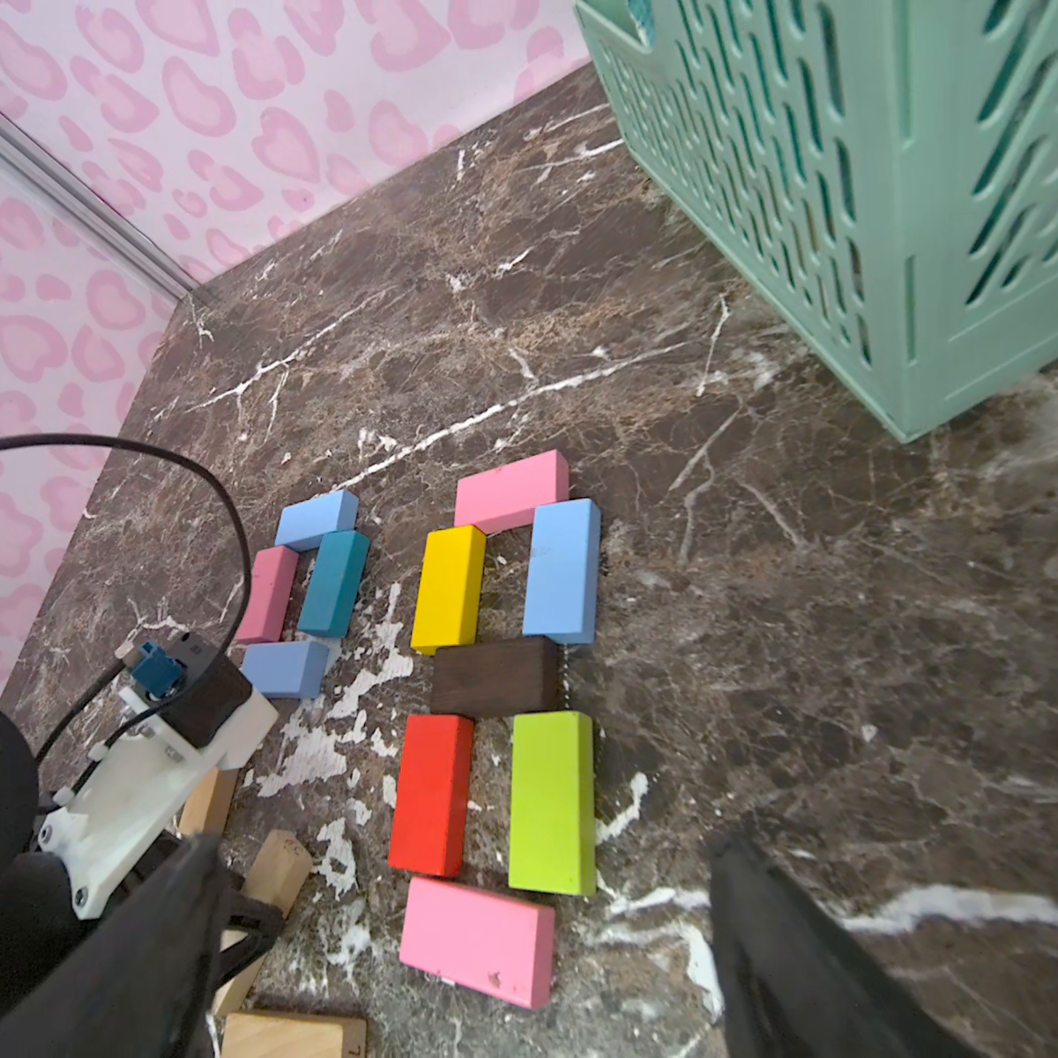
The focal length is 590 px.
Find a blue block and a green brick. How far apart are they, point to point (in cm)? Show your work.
Blue block: at (560, 614), depth ≈ 26.0 cm
Green brick: at (554, 828), depth ≈ 22.5 cm
Offset across the image ≈ 7.1 cm
Depth offset = 26.0 - 22.5 = 3.5 cm
Straight-line distance = √(offset across the image² + depth offset²) = √(7.1² + 3.5²) = 7.9 cm
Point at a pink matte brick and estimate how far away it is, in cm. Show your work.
Position in the image: (478, 938)
Opposite edges: (403, 925), (552, 960)
Size in the image = √((552 - 403)² + (960 - 925)²) = 153 px
True size ≈ 6.2 cm
Depth = focal length × true size / size in the image = 590 × 6.2 / 153 = 23.9 cm
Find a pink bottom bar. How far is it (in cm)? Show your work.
Position in the image: (278, 560)
Opposite edges: (256, 643), (279, 547)
Size in the image = √((279 - 256)² + (643 - 547)²) = 99 px
True size ≈ 6.1 cm
Depth = focal length × true size / size in the image = 590 × 6.1 / 99 = 36.4 cm
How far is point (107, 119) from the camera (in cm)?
63.4
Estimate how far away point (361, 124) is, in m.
0.576
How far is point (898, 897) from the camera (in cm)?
17.5
